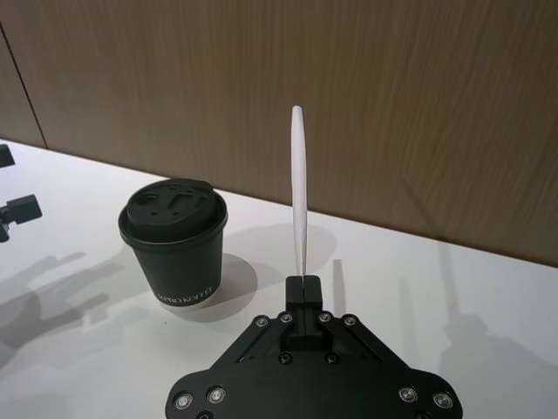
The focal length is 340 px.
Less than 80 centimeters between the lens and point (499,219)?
yep
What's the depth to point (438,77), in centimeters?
approx. 33.0 centimeters
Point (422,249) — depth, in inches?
approx. 15.8 inches
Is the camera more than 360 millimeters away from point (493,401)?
nope
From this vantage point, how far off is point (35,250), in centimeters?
approx. 38.6 centimeters
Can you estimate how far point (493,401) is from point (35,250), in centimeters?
approx. 47.1 centimeters
